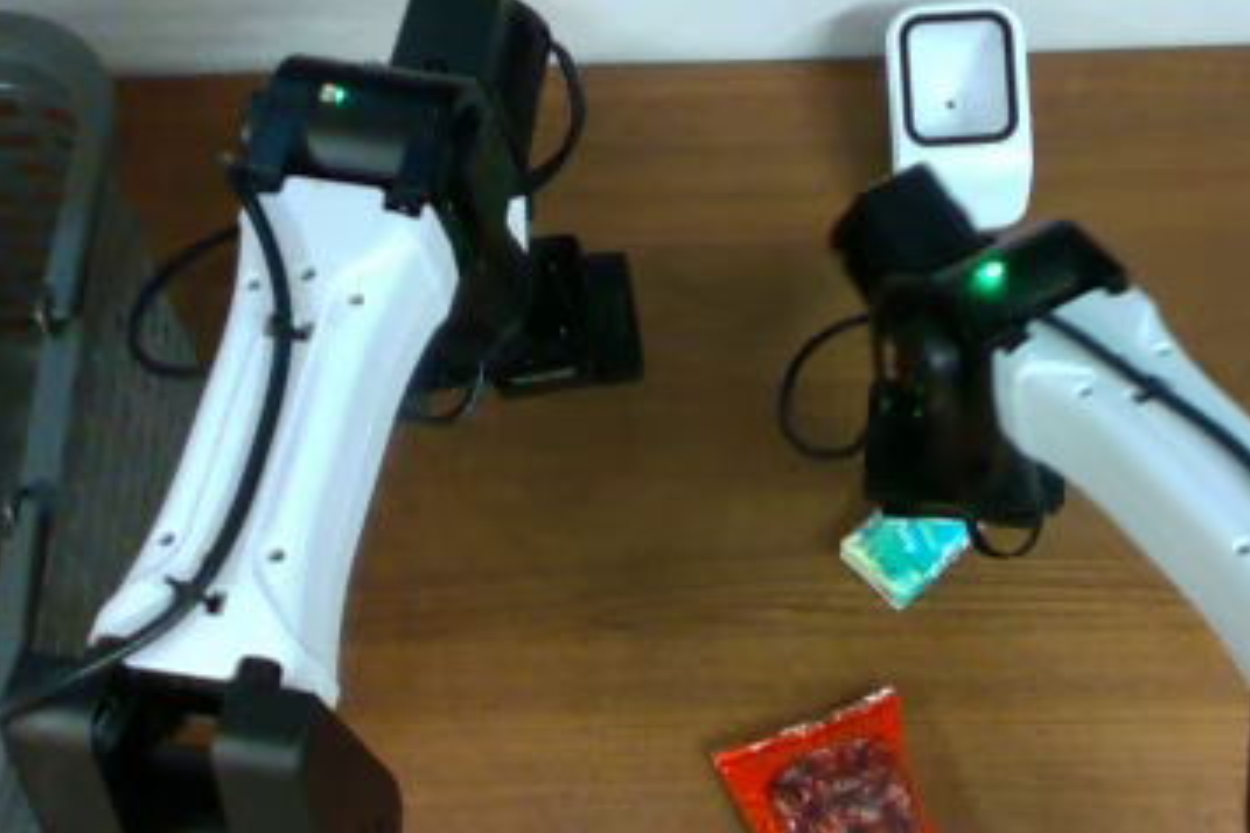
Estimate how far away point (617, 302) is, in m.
0.757
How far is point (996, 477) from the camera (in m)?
0.772
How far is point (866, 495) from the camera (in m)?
0.799
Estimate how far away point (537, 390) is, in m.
0.745
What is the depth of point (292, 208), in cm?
54.0
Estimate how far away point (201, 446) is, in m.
0.505
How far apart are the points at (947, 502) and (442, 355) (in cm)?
25.5
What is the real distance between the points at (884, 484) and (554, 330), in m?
0.181
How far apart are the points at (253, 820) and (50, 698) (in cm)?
6.8
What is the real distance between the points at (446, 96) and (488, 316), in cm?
13.3
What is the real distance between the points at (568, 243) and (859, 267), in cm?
13.6
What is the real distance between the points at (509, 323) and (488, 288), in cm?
4.0
